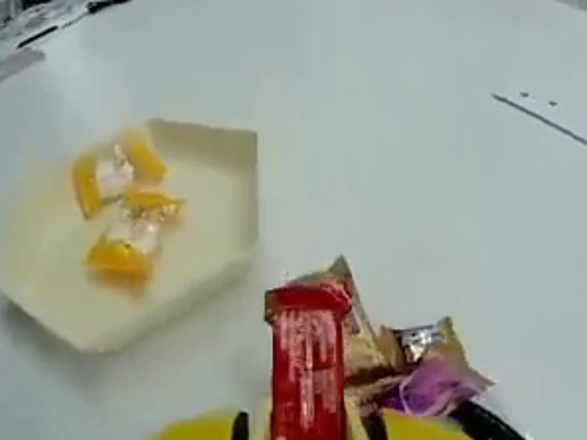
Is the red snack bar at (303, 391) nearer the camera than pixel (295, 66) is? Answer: Yes.
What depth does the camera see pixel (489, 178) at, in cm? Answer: 29.9 cm.
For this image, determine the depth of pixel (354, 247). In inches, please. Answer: 10.4 in.
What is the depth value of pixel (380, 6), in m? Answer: 0.644 m.
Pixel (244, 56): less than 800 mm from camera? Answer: Yes.
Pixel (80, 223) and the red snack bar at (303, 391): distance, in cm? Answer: 25.0 cm.
